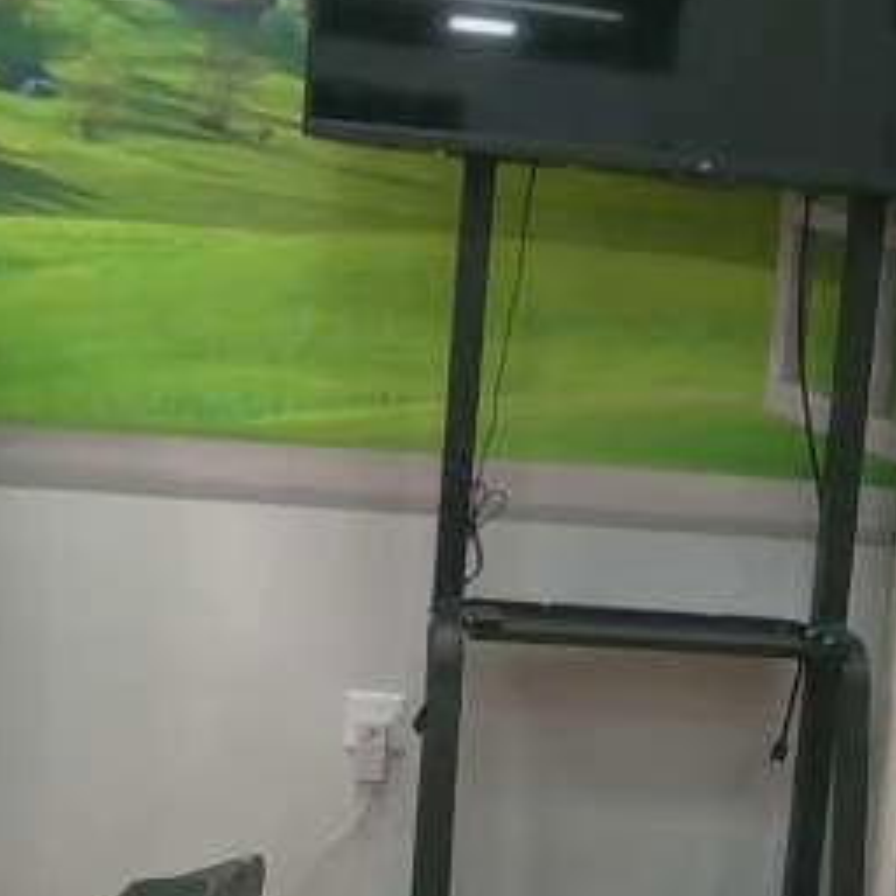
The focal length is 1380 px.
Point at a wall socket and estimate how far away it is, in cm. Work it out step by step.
Position in the image: (372, 708)
Edges: (374, 691), (374, 785)
Size in pixels = 785 - 691 = 94 px
True size ≈ 13.3 cm
Depth = focal length × true size / size in pixels = 1380 × 13.3 / 94 = 195.3 cm
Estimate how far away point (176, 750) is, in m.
1.96
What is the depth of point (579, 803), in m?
2.00
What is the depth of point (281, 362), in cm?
189.5
